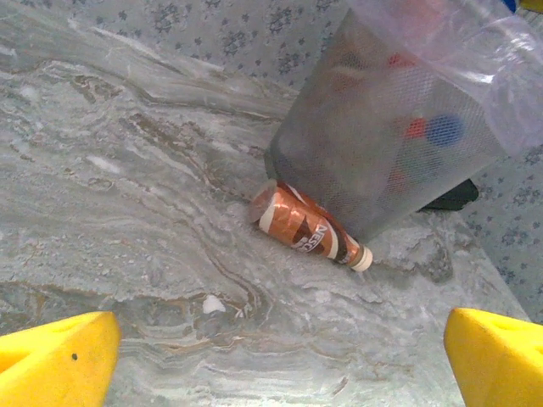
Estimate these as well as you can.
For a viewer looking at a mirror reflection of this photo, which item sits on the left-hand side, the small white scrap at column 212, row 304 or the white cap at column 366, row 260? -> the white cap
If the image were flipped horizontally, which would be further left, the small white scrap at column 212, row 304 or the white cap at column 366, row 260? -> the white cap
